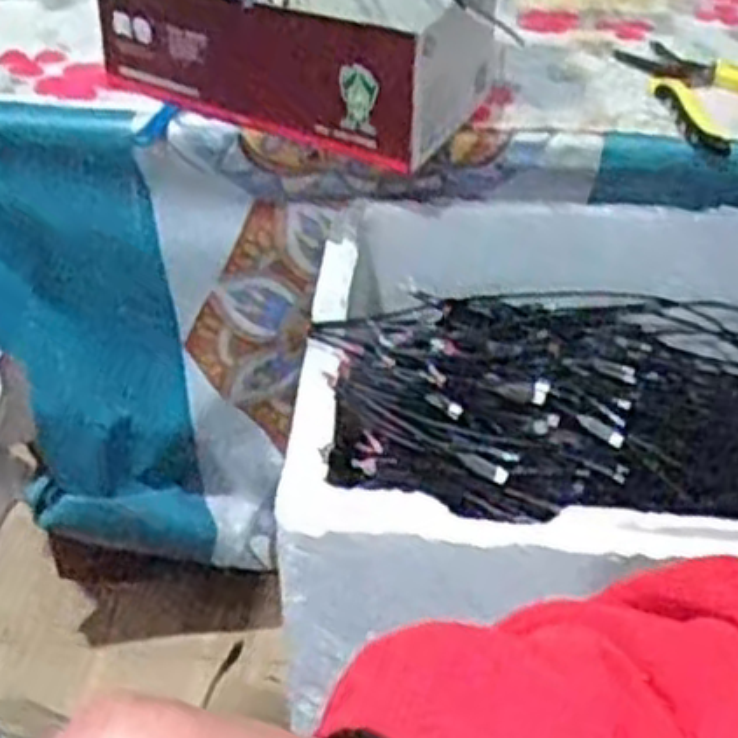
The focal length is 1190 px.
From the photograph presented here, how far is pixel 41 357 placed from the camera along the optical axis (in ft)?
3.079

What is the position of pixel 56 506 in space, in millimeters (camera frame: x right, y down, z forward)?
(-263, 115, 990)

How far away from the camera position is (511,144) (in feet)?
2.610

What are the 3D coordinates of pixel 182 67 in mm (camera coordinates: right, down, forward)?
(-124, -200, 791)

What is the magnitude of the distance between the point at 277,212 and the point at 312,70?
15.1cm

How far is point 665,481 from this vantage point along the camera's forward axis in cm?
71.1

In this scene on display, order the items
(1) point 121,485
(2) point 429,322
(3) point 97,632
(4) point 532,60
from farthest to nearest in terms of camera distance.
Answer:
1. (3) point 97,632
2. (1) point 121,485
3. (4) point 532,60
4. (2) point 429,322

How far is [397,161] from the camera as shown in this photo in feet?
2.492

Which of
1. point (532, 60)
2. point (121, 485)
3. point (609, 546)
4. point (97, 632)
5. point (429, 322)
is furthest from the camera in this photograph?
point (97, 632)

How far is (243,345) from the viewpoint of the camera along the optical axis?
0.960 meters

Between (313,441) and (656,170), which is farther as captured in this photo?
(656,170)

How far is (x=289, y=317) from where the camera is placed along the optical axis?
3.104 feet

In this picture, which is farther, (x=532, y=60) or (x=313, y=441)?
(x=532, y=60)

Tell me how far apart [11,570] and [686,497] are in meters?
0.706

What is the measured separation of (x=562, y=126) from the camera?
31.58 inches

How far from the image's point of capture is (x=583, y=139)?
0.796 meters

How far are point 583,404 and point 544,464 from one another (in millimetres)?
51

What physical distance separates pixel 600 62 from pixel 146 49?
1.070 feet

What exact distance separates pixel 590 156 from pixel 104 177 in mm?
334

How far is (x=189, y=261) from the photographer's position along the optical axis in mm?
897

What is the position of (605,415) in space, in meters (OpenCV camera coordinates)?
(0.141, 0.028, 0.718)

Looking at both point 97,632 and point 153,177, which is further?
point 97,632

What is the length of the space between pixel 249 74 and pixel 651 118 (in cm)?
26.9
